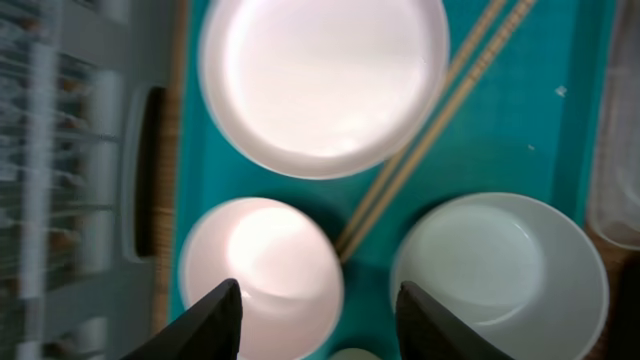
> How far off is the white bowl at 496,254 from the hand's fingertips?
About 190 mm
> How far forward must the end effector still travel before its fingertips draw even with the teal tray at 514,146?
About 149 mm
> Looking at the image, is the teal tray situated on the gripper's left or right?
Right
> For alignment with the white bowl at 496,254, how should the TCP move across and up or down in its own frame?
128 mm right and 75 mm down
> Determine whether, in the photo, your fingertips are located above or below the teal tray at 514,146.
Below
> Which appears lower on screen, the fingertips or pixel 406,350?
Pixel 406,350
